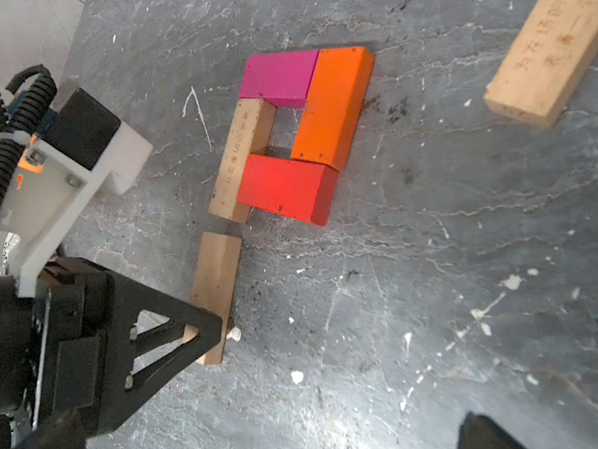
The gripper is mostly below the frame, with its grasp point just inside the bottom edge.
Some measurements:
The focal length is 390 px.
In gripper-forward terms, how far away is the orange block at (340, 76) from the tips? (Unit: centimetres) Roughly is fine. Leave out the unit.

15

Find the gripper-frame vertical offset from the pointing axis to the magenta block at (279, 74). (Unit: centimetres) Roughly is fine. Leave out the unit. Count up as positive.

+5

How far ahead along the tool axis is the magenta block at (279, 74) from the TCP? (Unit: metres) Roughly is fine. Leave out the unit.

0.19

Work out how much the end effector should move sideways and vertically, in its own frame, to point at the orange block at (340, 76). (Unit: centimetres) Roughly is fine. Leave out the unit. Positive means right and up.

(+3, +5)

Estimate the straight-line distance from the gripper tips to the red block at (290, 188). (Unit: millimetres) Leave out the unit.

137

